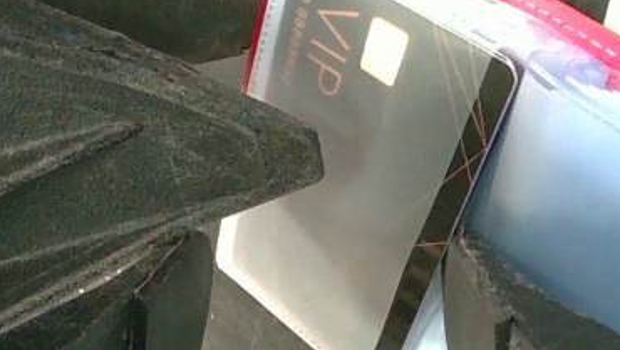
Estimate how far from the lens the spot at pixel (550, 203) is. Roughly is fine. 12 centimeters
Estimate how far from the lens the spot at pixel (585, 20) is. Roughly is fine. 12 centimeters
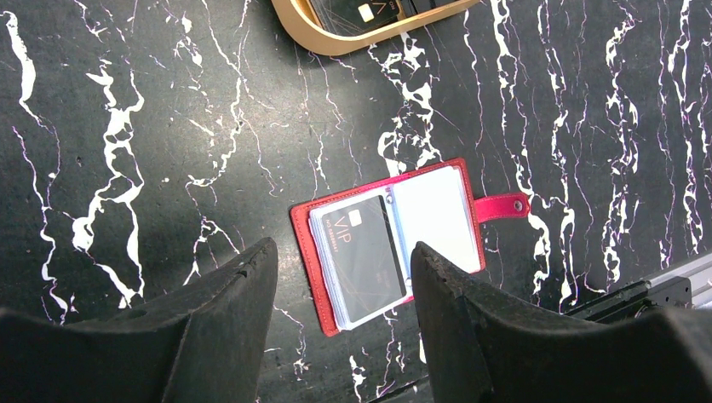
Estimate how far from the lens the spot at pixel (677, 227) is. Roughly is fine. 46 centimeters
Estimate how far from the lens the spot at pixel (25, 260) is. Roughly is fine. 21 centimeters
